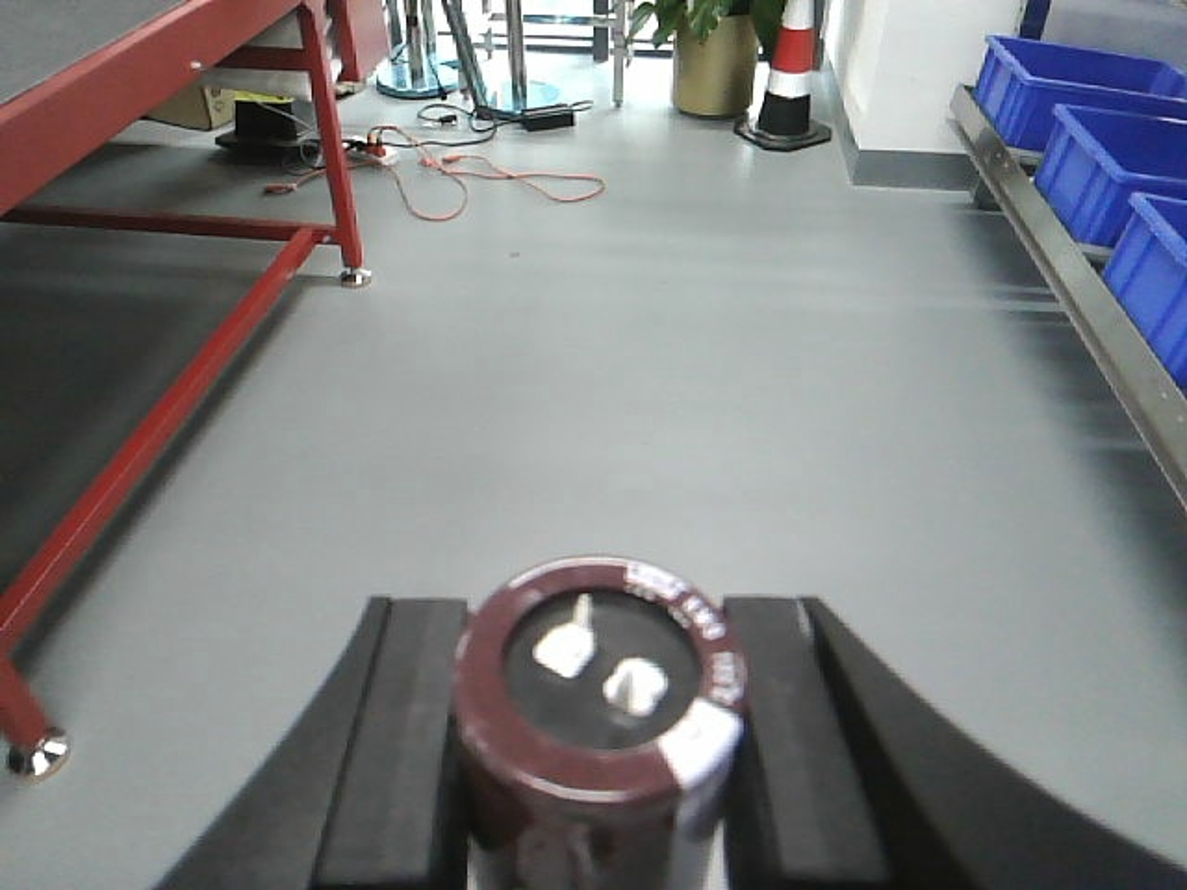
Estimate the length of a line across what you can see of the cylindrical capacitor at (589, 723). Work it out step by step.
Actual size ≈ 2.9 cm
Opposite edges: (459, 723), (740, 723)
Size in the image = 740 − 459 = 281 px
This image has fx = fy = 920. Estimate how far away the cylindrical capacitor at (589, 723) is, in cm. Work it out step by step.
Distance from the camera = focal length × actual size ÷ size in the image = 920 × 2.9 ÷ 281 = 9.5 cm
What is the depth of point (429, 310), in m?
2.184
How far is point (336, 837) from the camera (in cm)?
8.4
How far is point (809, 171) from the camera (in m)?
2.774
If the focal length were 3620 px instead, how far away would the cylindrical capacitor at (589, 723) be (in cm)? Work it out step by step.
Distance from the camera = focal length × actual size ÷ size in the image = 3620 × 2.9 ÷ 281 = 37.4 cm
